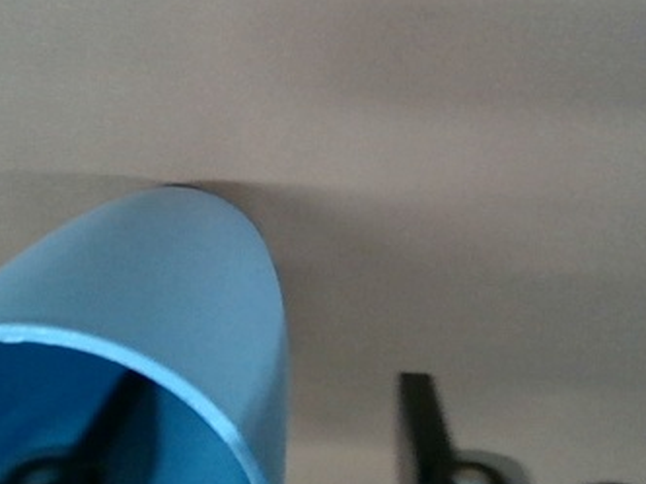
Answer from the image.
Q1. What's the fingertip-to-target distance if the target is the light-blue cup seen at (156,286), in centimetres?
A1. 4.9cm.

